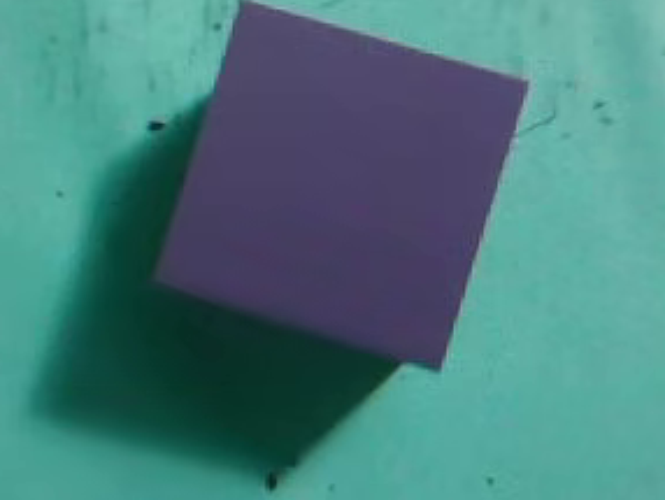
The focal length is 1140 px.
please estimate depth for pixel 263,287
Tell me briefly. Along the camera's viewing axis, pixel 263,287 is 21.0 cm out.
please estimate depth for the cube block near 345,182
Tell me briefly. Along the camera's viewing axis, the cube block near 345,182 is 21.2 cm out.
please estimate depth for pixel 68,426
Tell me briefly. Along the camera's viewing axis, pixel 68,426 is 25.5 cm out.
